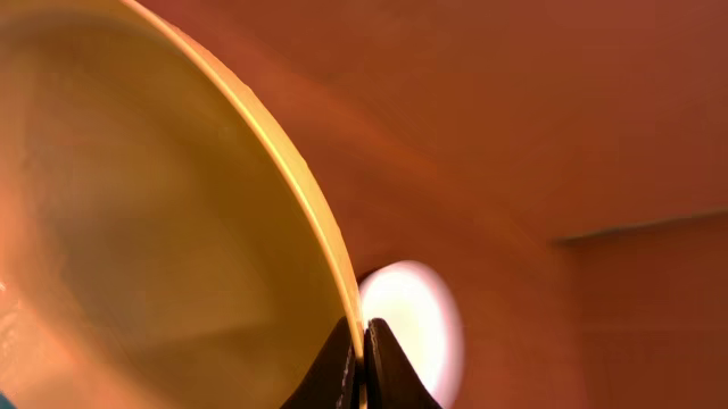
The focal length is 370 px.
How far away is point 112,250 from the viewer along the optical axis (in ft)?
0.40

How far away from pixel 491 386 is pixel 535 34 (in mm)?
482

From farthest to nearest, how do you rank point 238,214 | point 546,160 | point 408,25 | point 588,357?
point 588,357 > point 546,160 > point 408,25 > point 238,214

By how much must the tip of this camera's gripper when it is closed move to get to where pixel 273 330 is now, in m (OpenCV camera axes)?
(-0.026, 0.004, 0.017)

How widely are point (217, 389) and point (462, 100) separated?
19.54 inches

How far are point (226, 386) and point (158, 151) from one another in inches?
3.05

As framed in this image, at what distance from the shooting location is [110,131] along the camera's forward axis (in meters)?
0.11

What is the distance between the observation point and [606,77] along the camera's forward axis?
0.47 m

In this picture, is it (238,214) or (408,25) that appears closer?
(238,214)

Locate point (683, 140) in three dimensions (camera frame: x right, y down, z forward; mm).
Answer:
(497, -97, 563)

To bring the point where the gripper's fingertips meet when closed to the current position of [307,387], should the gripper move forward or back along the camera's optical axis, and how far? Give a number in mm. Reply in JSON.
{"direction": "back", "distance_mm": 34}

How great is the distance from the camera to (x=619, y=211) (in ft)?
2.52

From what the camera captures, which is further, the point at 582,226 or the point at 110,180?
the point at 582,226

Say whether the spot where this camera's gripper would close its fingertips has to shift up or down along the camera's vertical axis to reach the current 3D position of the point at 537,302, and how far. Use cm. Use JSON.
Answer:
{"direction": "down", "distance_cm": 15.7}

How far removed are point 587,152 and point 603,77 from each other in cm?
16.9

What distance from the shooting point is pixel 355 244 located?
1.452ft

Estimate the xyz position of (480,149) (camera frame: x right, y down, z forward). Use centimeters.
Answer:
(20.3, -9.1, 62.4)

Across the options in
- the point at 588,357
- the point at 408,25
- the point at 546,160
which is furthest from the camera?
the point at 588,357

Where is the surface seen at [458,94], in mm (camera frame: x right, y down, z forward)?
(138, -152, 517)

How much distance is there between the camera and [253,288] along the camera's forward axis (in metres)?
0.11

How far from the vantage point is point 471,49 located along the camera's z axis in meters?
0.45

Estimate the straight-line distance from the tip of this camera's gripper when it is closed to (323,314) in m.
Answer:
0.01

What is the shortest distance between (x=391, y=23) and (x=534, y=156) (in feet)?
1.16

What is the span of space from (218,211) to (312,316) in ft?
0.14

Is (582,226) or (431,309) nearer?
(431,309)

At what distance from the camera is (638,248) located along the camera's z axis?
30.99 inches

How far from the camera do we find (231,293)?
0.11 metres
